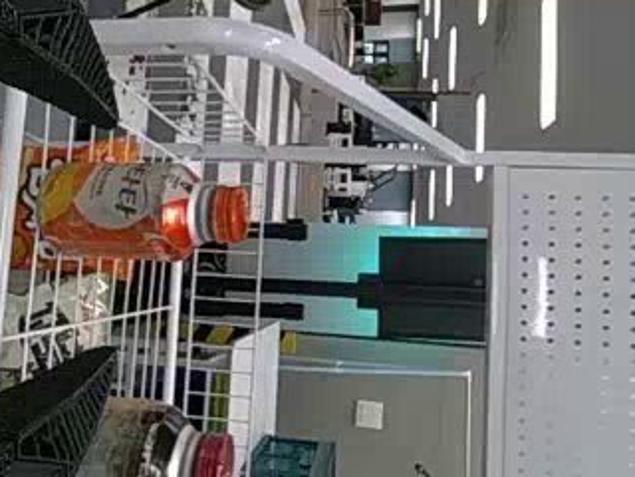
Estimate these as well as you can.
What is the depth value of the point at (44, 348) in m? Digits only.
0.435

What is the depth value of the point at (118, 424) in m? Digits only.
0.259

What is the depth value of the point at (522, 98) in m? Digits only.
4.371

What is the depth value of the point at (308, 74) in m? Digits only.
0.267

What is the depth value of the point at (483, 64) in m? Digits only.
5.732

